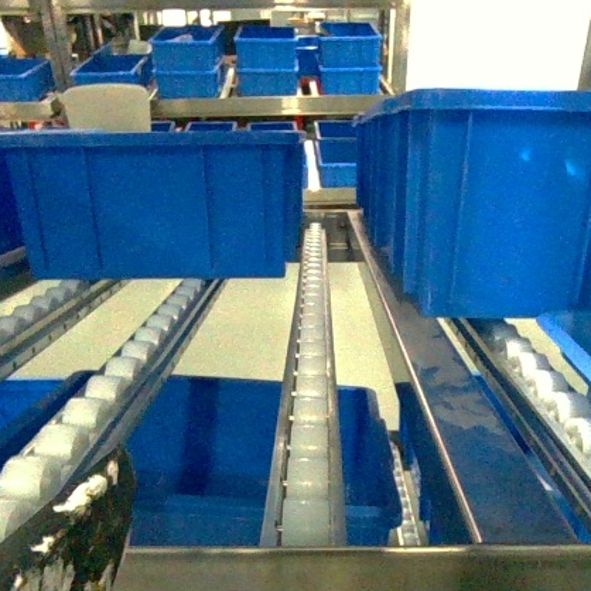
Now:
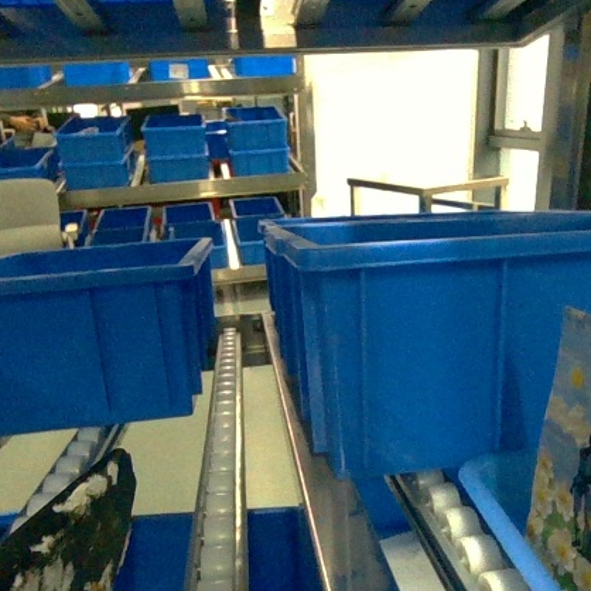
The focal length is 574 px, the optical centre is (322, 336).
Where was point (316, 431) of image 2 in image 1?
[406, 273]
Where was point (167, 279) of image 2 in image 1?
[274, 143]
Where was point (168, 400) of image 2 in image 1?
[265, 259]
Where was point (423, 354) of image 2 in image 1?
[517, 203]
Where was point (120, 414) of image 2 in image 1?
[220, 269]
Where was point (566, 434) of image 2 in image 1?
out of view
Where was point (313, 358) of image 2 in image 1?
[413, 201]
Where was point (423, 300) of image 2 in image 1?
[524, 149]
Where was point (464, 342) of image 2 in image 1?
[558, 196]
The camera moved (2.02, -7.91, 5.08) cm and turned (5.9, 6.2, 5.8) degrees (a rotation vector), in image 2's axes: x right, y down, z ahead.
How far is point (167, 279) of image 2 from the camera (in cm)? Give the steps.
Match in image 1: (274, 143)
Lens distortion: small
Without the rotation = (274, 143) rotated by (-5.9, -6.2, -5.8) degrees = (197, 213)
Parallax in y = 213 - 279 = -66 px
Pixels from centre = 213 - 336 = -123 px
Depth = (focal length * move down - pixels from centre * move ahead) / parallax = (574 * (-7.91) - (-123) * 5.08) / (-66) = (-4540.34 - (-624.84)) / (-66) = -3915.5 / (-66) = 59.3 cm
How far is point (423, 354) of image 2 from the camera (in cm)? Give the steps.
Match in image 1: (517, 203)
Lens distortion: small
Without the rotation = (517, 203) rotated by (-5.9, -6.2, -5.8) degrees = (436, 252)
Parallax in y = 252 - 354 = -102 px
Pixels from centre = 252 - 336 = -84 px
Depth = (focal length * move down - pixels from centre * move ahead) / parallax = (574 * (-7.91) - (-84) * 5.08) / (-102) = (-4540.34 - (-426.72)) / (-102) = -4113.62 / (-102) = 40.3 cm
